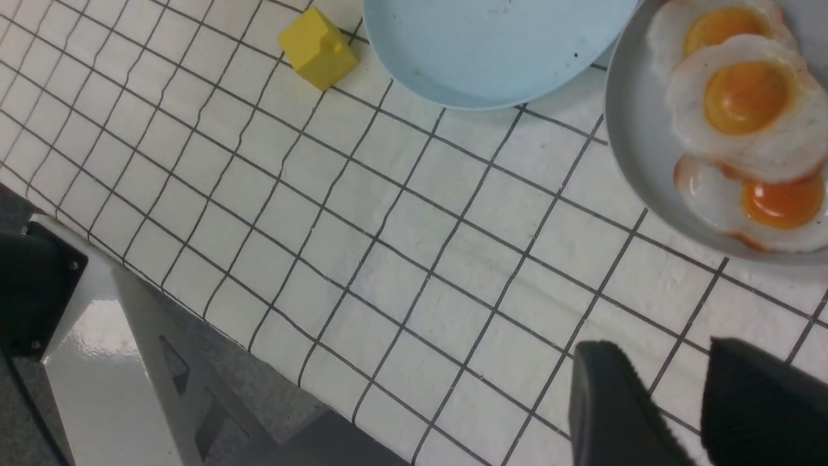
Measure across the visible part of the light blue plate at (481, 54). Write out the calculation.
Actual size ≈ 14.8 cm
Opposite edges: (377, 55), (599, 55)
Size in the image = 599 - 377 = 222 px
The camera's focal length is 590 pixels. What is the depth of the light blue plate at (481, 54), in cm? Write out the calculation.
Depth = focal length × actual size / size in the image = 590 × 14.8 / 222 = 39.3 cm
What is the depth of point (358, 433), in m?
0.521
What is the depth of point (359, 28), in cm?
43.1
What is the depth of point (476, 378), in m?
0.357
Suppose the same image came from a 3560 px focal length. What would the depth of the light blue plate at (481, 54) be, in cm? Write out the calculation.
Depth = focal length × actual size / size in the image = 3560 × 14.8 / 222 = 237.3 cm
